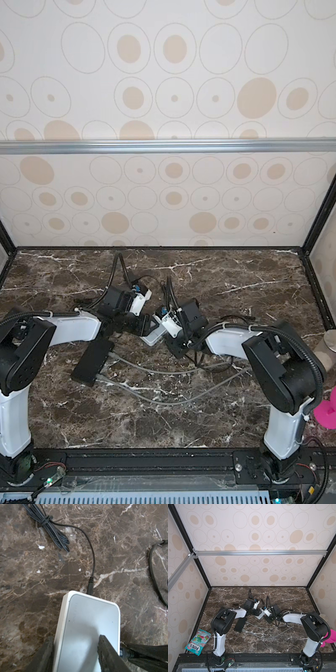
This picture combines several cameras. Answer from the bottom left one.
**In which lateral direction, left or right, does the switch at (88, 617) sit relative to the gripper?
1: right 2: left**
1

**How far vertically does the switch at (88, 617) sit from the gripper's forward line, in the gripper's own frame? No need to be exact.**
up 2 centimetres

**How far does the switch at (88, 617) lie from the point of view of this shot?
1: 10 centimetres 2: 15 centimetres 3: 24 centimetres**
1

